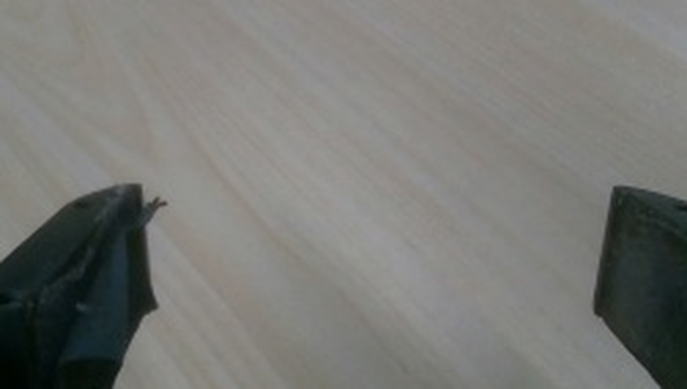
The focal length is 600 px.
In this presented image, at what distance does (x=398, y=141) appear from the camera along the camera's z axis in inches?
6.46

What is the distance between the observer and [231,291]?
14.6cm

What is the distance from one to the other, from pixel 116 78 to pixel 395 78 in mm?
86

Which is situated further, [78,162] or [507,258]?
[78,162]

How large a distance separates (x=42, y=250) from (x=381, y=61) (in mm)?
125

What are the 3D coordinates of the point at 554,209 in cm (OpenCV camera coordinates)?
(5.3, 0.4, 15.1)

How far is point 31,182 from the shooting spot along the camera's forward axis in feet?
0.54

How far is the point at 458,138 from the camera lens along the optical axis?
163mm

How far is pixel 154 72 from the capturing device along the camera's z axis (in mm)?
182

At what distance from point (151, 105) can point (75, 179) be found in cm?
3.1

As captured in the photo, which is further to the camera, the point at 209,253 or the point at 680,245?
the point at 209,253

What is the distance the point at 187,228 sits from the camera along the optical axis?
155mm

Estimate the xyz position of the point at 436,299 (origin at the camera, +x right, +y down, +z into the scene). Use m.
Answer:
(0.022, 0.025, 0.142)

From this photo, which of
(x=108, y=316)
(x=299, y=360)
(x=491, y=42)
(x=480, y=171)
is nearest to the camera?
(x=108, y=316)

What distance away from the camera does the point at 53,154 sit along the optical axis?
0.17 meters

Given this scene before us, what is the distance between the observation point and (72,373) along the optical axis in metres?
0.07

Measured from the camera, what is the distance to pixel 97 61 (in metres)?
0.18

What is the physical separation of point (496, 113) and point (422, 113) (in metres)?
0.02

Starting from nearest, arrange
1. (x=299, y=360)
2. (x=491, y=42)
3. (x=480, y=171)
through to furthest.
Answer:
(x=299, y=360) → (x=480, y=171) → (x=491, y=42)

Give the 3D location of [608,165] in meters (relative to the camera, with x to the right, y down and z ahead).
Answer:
(0.068, -0.008, 0.156)

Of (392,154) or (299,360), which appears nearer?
(299,360)

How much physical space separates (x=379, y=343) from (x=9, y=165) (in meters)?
0.12
